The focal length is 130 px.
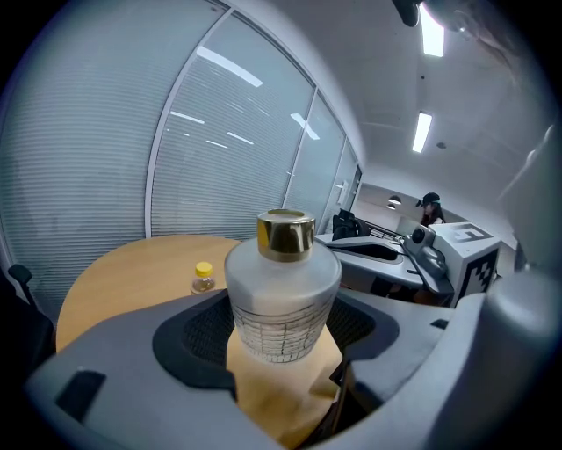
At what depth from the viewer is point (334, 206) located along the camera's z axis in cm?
240.8

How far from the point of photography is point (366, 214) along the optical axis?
14.999 ft

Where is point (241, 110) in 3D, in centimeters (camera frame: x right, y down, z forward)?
(-26.1, -75.7, 69.7)

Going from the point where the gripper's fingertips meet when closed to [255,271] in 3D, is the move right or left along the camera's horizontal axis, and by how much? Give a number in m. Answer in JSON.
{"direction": "left", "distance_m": 0.020}

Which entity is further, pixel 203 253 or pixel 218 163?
pixel 218 163

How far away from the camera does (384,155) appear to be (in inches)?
115.66

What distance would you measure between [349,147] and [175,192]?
272.6cm

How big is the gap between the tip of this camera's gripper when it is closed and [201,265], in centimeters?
28.1

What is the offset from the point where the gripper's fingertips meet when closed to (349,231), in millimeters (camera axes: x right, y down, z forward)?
(475, -4, 778)

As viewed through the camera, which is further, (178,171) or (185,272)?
(178,171)

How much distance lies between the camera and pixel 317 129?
4.227ft

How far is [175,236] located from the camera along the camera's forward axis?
25.86 inches

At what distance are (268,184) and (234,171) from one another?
0.332 m

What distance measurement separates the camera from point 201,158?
669 millimetres

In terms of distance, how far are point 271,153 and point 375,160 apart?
12.244 ft

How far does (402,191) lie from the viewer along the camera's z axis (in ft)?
9.401

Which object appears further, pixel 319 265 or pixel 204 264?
pixel 204 264

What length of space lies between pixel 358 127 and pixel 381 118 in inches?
22.42

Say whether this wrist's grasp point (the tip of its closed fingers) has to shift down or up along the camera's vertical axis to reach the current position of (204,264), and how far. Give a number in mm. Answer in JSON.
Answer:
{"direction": "down", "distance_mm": 47}

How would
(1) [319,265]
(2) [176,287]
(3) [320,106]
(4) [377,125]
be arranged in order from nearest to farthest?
(1) [319,265] < (2) [176,287] < (3) [320,106] < (4) [377,125]

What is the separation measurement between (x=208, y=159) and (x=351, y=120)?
249.1cm

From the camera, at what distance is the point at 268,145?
3.130 feet

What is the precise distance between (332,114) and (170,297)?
2238mm

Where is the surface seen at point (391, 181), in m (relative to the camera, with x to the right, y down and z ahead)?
(3.074, -1.215, 3.001)

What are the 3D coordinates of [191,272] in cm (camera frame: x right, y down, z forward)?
(-36.6, 19.3, 46.6)

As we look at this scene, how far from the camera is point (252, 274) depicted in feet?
0.188

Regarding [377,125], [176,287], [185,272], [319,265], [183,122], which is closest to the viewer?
[319,265]
